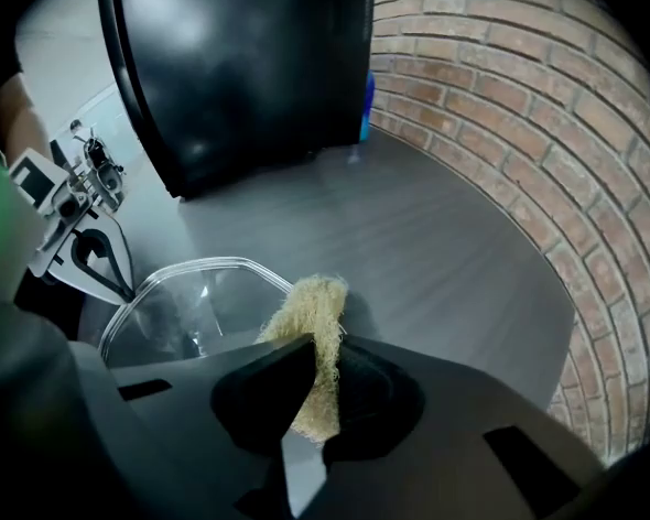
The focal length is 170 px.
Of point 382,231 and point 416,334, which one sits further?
point 382,231

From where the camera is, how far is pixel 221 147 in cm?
20.9

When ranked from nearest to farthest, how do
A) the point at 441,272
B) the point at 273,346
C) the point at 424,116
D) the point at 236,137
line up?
the point at 273,346 → the point at 441,272 → the point at 236,137 → the point at 424,116

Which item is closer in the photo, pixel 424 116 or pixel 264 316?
pixel 264 316

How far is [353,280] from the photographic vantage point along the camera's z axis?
165mm

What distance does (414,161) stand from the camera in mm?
321

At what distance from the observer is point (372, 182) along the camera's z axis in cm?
26.2

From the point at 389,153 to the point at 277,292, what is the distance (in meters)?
0.387

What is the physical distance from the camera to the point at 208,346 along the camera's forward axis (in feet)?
0.405

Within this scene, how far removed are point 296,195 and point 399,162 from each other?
246 mm

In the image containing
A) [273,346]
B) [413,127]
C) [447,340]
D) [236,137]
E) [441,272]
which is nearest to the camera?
[273,346]

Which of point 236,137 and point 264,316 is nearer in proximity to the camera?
point 264,316

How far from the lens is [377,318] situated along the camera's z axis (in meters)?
0.144

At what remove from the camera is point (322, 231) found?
0.199 m

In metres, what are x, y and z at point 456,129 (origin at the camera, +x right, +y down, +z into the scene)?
(0.300, -0.290, 0.253)

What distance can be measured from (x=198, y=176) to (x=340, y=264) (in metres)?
0.285

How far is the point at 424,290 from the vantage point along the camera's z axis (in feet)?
0.519

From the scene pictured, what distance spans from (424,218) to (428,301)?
0.127 m

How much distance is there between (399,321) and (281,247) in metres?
0.144

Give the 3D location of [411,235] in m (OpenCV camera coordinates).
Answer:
(0.111, -0.031, 0.198)

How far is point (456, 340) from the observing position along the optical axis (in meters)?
0.129

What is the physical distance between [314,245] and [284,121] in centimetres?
21.7

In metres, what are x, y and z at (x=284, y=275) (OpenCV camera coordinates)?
(-0.041, 0.016, 0.166)
